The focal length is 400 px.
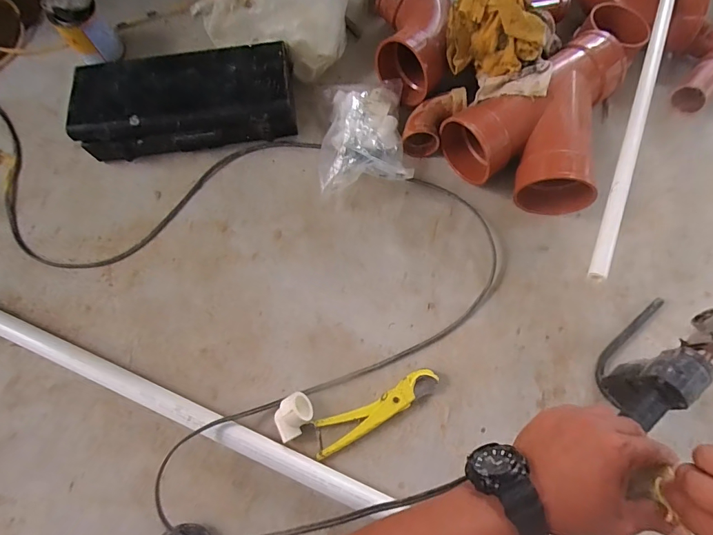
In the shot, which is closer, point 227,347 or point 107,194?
point 227,347

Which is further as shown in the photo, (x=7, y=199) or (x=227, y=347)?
(x=7, y=199)

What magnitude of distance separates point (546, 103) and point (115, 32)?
830 mm

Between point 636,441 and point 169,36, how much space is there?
1010 millimetres

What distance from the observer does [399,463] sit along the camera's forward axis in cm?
57.6

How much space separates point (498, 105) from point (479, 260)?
0.813ft

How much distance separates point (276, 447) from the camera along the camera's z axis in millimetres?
555

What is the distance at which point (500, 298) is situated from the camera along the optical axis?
64.0 cm

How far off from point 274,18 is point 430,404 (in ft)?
2.236

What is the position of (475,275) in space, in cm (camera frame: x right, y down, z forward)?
(19.2, 1.3, 65.4)

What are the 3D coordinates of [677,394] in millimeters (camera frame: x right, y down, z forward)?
(380, 150, 479)

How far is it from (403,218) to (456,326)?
20.2cm

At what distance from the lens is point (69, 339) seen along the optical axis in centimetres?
63.7

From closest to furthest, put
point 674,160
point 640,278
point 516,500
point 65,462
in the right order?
1. point 516,500
2. point 65,462
3. point 640,278
4. point 674,160

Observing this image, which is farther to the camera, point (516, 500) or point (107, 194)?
point (107, 194)

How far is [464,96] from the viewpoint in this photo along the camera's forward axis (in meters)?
0.701

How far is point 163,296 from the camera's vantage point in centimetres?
66.0

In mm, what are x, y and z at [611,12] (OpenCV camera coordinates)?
(445, -446, 706)

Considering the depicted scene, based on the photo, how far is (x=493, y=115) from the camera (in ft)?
2.081

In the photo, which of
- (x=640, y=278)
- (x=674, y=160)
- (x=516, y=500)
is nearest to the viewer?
(x=516, y=500)

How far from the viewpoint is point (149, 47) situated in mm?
832

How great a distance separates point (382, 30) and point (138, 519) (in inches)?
38.10

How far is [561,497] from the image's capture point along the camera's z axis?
0.992 ft
